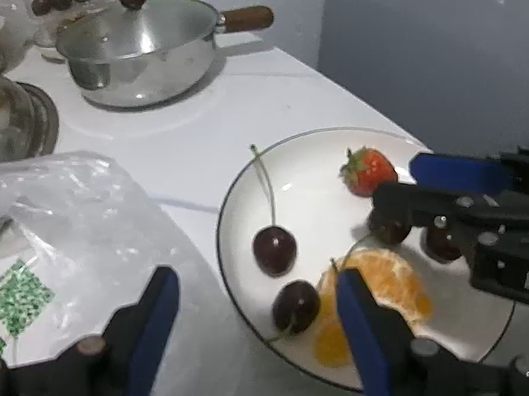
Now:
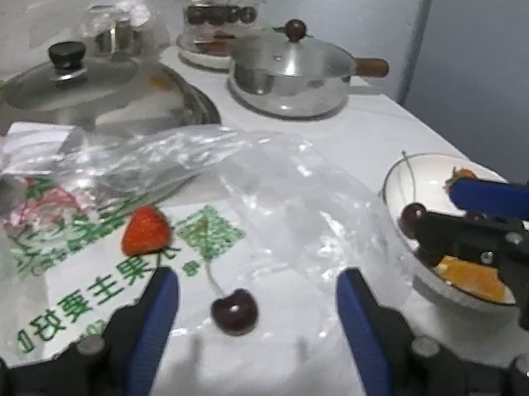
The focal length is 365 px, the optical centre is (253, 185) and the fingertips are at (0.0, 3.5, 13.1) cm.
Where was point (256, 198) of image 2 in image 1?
[59, 246]
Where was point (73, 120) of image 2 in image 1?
out of view
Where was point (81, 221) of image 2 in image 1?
out of view
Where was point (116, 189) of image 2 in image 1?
out of view
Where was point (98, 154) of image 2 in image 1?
out of view
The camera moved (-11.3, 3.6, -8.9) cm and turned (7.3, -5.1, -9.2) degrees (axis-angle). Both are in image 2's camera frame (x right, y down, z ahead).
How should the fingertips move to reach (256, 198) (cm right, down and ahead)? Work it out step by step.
In image 1: (59, 246)
Lens distortion: too large to triangulate
Estimated depth ≈ 29.7 cm
Right of the camera = (x − centre x) × depth ÷ focal length = (256 − 253) × 29.7 ÷ 365 = 0.2 cm
Down from the camera = (y − centre y) × depth ÷ focal length = (198 − 185) × 29.7 ÷ 365 = 1.1 cm
From the fingertips = (right, down, depth) − fingertips = (0.2, 1.1, 29.7) − (0.0, 3.5, 13.1) = (0.2, -2.4, 16.6) cm
Is that point where the fingertips would close? no
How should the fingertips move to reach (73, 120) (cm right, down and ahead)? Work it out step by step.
In image 1: out of view, so can't triangulate
Estimated depth ≈ 30.2 cm
Right of the camera ≈ -16.6 cm
Down from the camera ≈ -6.0 cm
From the fingertips = (right, down, depth) − fingertips = (-16.6, -6.0, 30.2) − (0.0, 3.5, 13.1) = (-16.6, -9.5, 17.1) cm
Is that point where the fingertips would close? no
